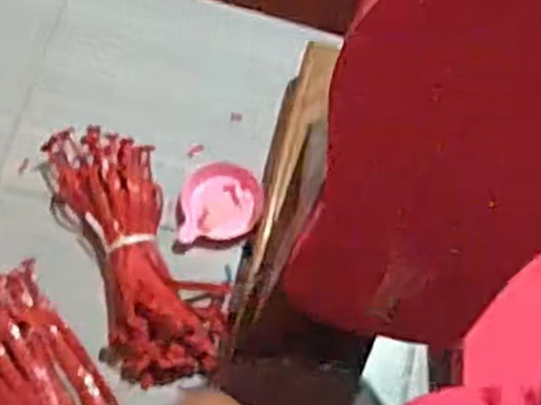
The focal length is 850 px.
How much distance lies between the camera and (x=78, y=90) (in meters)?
0.807

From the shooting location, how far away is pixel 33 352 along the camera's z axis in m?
0.700

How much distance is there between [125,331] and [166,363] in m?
0.042

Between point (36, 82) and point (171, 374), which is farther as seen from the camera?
point (36, 82)

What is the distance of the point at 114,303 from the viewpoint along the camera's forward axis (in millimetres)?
694

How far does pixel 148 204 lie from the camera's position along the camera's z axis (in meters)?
0.722

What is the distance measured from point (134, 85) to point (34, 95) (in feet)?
0.314

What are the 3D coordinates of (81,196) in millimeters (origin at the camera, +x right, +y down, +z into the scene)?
(-163, -5, 727)

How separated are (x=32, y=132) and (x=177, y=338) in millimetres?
260

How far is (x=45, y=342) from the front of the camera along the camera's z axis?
0.704 meters

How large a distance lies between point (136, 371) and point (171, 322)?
5.5cm

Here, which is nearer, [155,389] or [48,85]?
[155,389]

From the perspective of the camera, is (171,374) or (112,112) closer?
(171,374)

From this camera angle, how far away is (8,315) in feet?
2.296

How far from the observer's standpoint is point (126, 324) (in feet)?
2.246

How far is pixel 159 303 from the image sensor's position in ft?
2.255

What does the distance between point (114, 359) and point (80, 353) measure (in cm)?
2.9

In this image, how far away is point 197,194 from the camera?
2.479 feet

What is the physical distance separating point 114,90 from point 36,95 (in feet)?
0.243

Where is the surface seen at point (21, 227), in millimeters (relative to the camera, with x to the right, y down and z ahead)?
(-275, 28, 928)

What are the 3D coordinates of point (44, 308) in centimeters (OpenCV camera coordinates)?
(-19.0, 8.9, 71.0)
